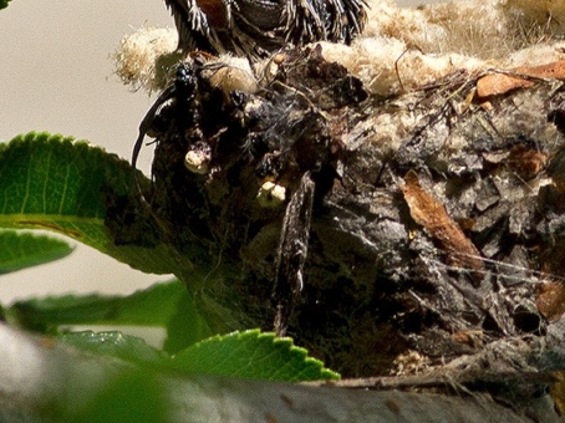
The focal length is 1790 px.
If you measured straight from the green leaf at column 102, row 309 to the dry leaf fragment at column 541, row 74 with a ruler, what would you get?
Approximately 0.032 m
How far is the green leaf at column 102, row 309 from me, looking through this camera?
Approximately 0.115 m
In this picture, how far from the camera is the dry leaf fragment at column 541, row 74?
Approximately 0.118 m
